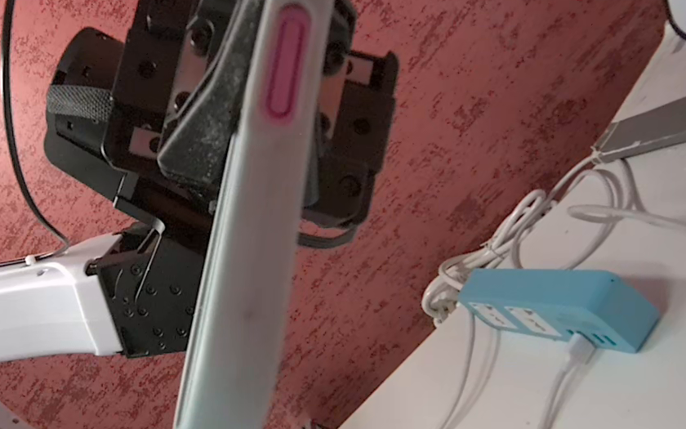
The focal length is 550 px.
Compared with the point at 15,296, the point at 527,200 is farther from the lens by 0.379 m.
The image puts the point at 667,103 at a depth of 0.597 m.
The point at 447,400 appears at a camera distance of 0.547 m.
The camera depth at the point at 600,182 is 0.604 m.
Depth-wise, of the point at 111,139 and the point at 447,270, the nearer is the point at 111,139.
